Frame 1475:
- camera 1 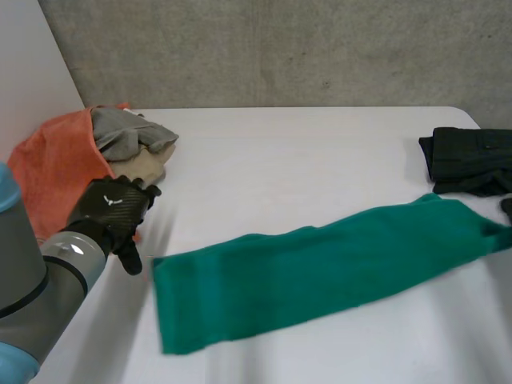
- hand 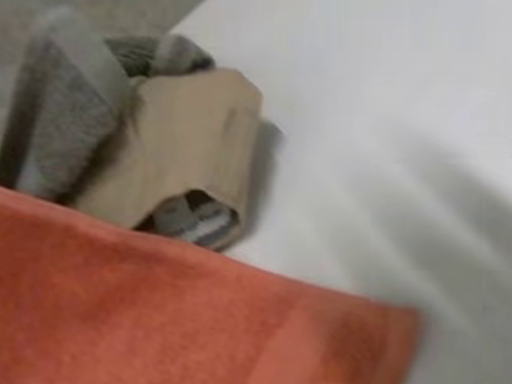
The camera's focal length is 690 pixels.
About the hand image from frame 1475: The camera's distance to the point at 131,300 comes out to 37.2 centimeters.
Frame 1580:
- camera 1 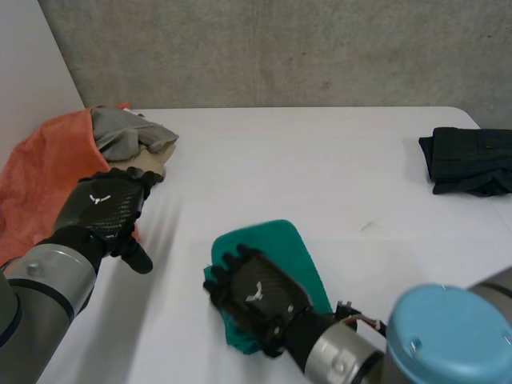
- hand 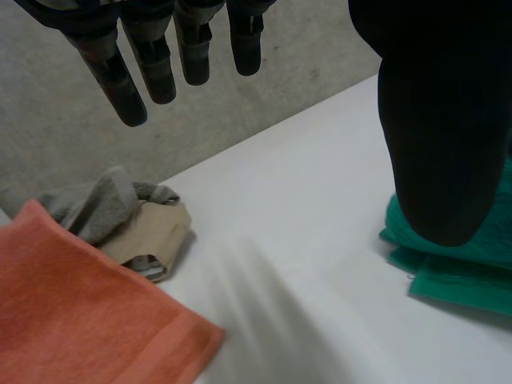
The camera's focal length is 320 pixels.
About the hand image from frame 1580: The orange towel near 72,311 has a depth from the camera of 36.2 centimeters.
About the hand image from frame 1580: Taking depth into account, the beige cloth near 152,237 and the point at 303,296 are 19.7 centimeters apart.
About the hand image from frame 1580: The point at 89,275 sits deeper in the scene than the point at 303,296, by 9.9 centimeters.
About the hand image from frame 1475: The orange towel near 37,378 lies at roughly 38.3 centimeters from the camera.
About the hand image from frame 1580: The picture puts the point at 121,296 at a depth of 36.0 centimeters.
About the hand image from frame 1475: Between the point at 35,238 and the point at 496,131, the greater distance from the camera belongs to the point at 35,238.
